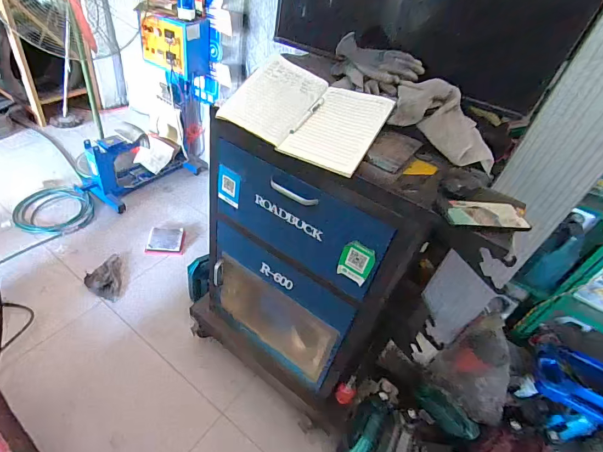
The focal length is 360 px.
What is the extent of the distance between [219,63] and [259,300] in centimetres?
129.6

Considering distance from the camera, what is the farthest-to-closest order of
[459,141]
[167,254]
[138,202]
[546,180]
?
1. [138,202]
2. [167,254]
3. [546,180]
4. [459,141]

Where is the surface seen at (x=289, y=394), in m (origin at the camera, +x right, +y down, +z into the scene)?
(-0.051, 0.673, 1.428)

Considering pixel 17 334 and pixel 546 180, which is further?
pixel 17 334

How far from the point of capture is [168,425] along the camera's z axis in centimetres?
134.0

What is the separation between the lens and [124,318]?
1.632 meters

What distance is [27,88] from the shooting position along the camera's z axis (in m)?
2.113

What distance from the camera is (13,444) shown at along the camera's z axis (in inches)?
37.21

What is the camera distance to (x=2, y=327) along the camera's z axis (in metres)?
1.390

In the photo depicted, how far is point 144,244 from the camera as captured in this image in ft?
6.406

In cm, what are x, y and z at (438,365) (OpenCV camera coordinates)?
(48.3, 49.9, 134.3)

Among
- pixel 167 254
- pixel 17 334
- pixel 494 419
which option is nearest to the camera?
pixel 494 419

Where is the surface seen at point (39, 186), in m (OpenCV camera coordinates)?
(-1.646, -0.251, 2.076)

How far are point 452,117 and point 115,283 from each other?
165.7cm

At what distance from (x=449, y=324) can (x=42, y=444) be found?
4.815 ft

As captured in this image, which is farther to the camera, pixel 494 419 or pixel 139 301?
pixel 139 301

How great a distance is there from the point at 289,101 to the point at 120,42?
6.707 feet

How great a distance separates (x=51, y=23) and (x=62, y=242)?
4.215 ft

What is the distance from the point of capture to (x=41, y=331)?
1466 millimetres

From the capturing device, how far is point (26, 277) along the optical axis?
1580 mm

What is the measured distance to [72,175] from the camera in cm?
222.1

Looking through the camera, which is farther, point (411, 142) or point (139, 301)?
point (139, 301)

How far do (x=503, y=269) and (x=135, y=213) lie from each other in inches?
74.66
